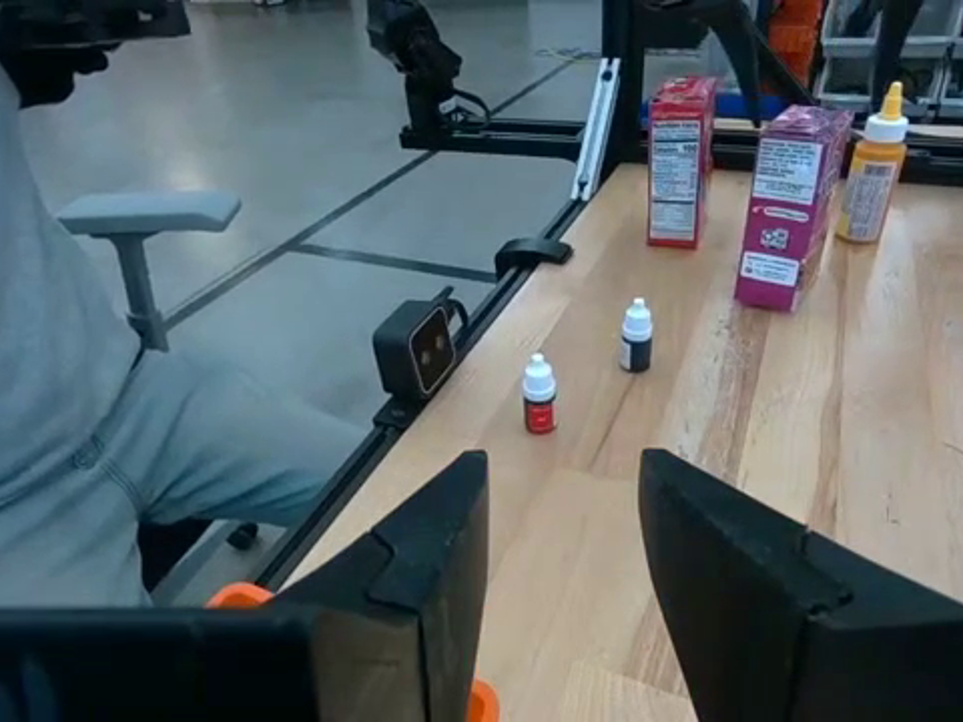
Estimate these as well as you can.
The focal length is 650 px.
Q: in camera coordinates (x forward, y left, z up), what is the position of the white-capped small bottle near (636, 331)? use cm.
A: (39.7, -8.5, 2.0)
